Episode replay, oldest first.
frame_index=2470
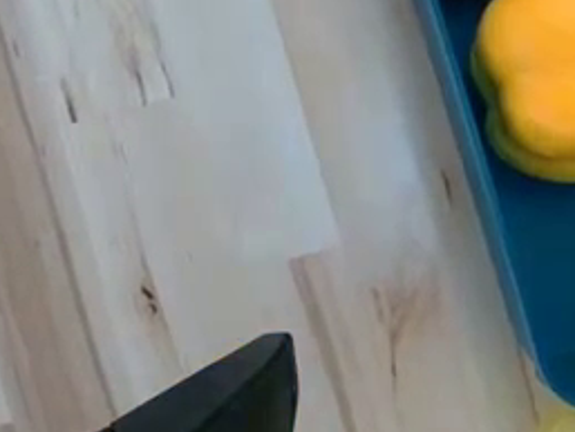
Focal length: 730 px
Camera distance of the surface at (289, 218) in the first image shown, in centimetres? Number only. 27.8
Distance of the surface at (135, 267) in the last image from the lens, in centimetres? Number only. 28.2
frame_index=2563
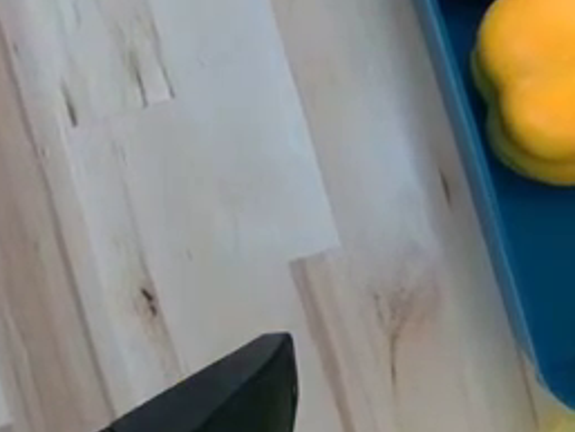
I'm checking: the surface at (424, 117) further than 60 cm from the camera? No
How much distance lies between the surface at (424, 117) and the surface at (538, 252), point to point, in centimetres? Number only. 6.8
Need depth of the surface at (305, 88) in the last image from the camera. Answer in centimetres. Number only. 28.2
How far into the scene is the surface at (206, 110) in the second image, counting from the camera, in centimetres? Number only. 28.5
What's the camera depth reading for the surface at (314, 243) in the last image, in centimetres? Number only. 27.6
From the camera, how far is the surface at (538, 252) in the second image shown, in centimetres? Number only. 26.6
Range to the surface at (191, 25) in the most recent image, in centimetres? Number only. 28.9
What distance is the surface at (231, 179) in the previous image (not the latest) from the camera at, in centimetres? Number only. 28.2
